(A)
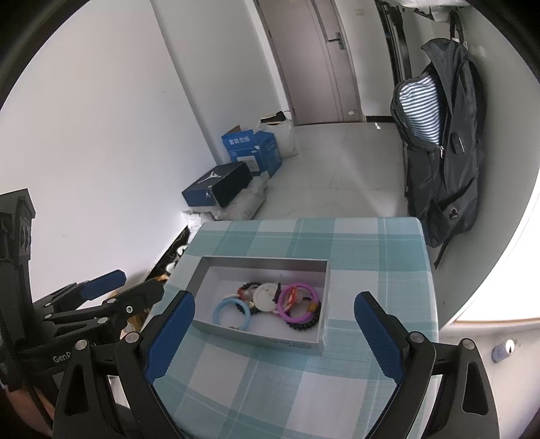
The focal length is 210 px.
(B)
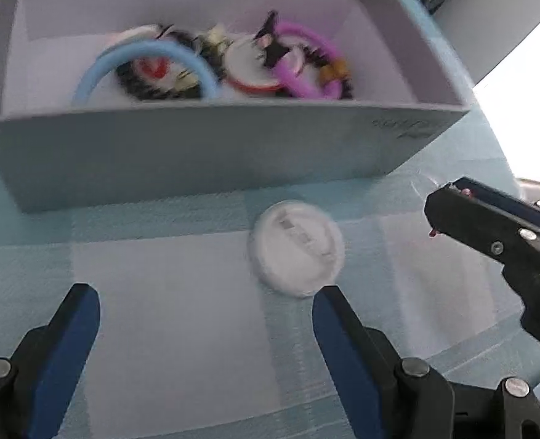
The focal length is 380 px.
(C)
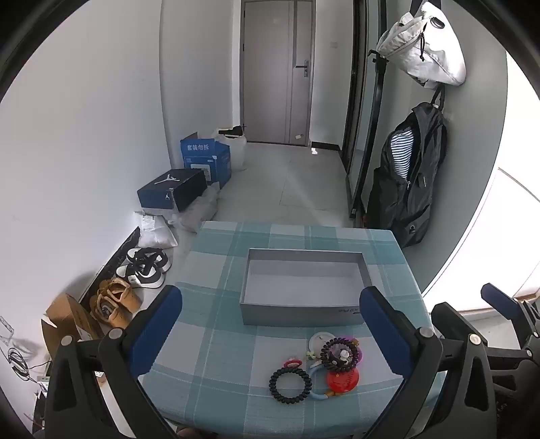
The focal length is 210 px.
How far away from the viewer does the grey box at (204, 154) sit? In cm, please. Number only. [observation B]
12
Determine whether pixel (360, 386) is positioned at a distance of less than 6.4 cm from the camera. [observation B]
Nope
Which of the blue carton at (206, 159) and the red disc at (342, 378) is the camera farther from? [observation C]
blue carton
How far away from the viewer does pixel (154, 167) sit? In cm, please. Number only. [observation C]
107
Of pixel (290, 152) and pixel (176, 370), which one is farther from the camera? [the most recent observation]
pixel (290, 152)
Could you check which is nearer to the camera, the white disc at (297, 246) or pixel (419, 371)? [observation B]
pixel (419, 371)
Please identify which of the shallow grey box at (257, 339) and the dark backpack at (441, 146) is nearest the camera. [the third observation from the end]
shallow grey box
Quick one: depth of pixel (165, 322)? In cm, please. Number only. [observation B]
13
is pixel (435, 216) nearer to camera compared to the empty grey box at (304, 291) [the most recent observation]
Nope
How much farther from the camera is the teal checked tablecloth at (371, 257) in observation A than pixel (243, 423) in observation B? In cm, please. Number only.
15
